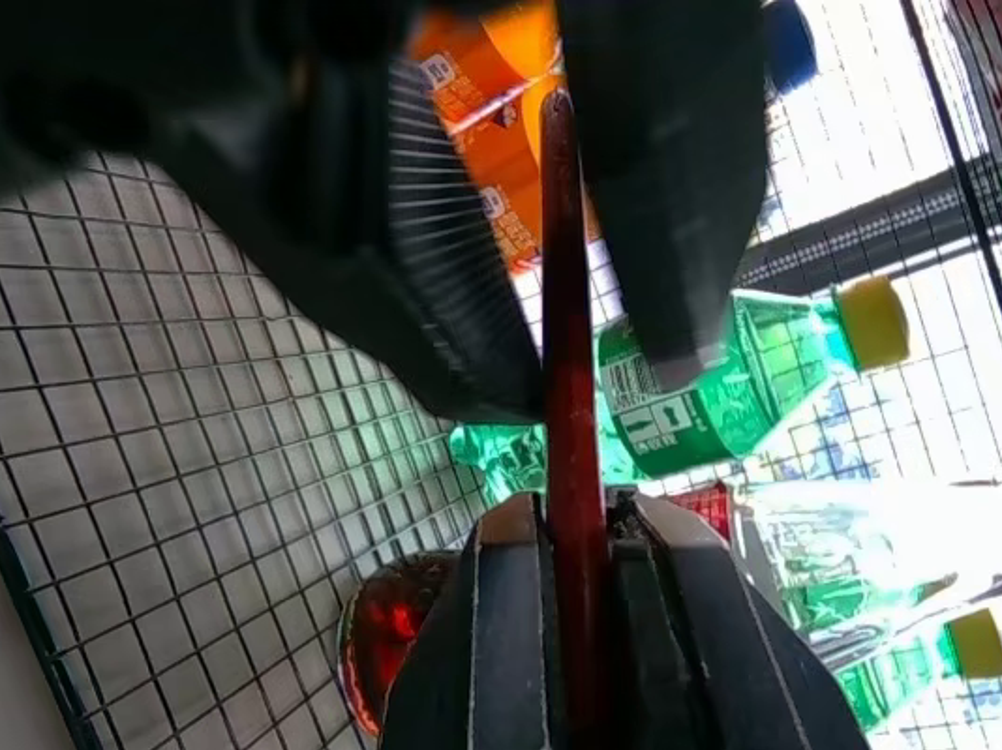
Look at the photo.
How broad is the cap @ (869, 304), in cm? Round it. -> Looks like 2 cm.
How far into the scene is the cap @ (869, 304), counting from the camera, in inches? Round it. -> The depth is 9 in.
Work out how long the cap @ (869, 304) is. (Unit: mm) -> It's about 28 mm long.
